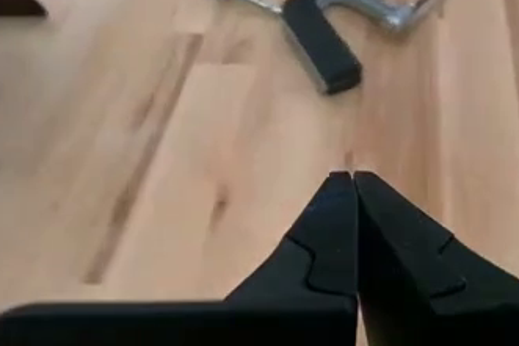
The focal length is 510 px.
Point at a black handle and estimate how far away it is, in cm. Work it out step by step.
Pixel: (323, 50)
Edge pixels: (301, 55), (335, 32)
Size in pixels = sqrt((335 - 301)^2 + (55 - 32)^2) = 41 px
Actual size ≈ 2.9 cm
Distance from the camera = focal length * actual size / size in pixels = 510 * 2.9 / 41 = 36.1 cm
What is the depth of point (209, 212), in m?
0.29
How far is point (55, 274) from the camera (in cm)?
26.9
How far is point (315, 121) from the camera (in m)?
0.33
